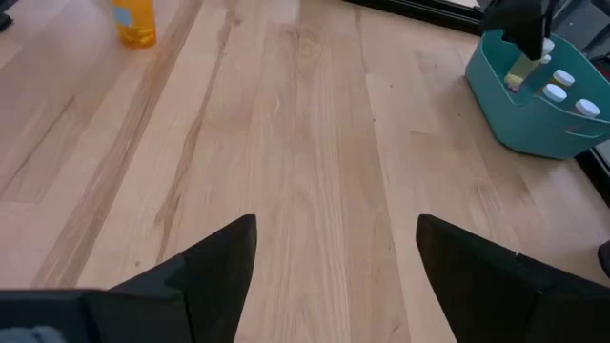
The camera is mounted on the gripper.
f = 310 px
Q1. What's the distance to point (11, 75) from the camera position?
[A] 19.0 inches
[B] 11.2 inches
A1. [B] 11.2 inches

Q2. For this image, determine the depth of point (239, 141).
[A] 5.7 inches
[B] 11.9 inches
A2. [B] 11.9 inches

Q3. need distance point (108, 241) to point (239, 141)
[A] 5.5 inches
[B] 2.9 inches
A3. [A] 5.5 inches

